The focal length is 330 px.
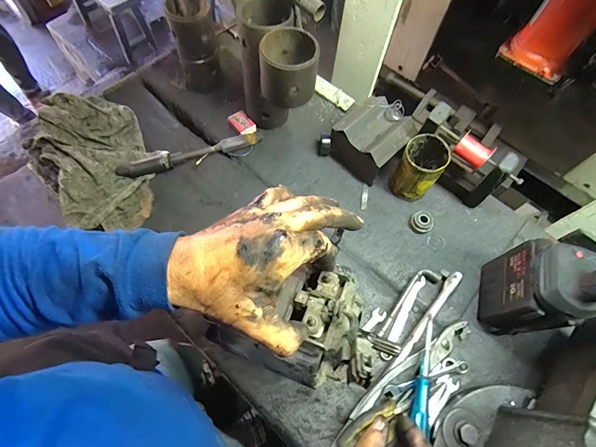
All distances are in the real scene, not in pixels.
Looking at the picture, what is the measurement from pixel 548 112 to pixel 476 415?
242.4cm

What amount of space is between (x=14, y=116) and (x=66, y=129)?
2.102 m

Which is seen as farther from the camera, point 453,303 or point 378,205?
point 378,205

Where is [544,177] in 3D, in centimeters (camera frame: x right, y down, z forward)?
(72.4, -13.5, 96.5)

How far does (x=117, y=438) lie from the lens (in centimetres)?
25.4

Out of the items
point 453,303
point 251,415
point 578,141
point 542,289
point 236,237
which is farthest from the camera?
point 578,141

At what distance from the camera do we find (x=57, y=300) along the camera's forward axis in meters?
0.251

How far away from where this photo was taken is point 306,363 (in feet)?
0.990

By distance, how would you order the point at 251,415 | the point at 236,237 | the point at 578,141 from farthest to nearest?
1. the point at 578,141
2. the point at 251,415
3. the point at 236,237

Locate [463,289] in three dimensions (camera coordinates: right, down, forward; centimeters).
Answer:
(29.0, 11.5, 57.8)

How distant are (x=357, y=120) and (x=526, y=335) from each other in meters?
0.470

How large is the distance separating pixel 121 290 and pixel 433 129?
0.529 metres

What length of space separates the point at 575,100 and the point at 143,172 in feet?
8.426

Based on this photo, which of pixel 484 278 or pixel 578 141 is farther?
pixel 578 141

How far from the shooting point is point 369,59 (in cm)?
79.0

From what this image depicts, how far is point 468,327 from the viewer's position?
21.60 inches

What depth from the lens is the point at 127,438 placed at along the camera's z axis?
0.850ft

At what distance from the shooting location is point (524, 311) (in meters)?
0.462

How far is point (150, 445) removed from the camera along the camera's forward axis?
0.877 ft

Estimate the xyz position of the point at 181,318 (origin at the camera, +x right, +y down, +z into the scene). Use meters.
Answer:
(-0.194, 0.159, 0.550)

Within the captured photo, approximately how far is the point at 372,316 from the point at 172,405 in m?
0.340

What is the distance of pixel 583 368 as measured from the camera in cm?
43.2

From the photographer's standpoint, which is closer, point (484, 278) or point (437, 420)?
point (437, 420)
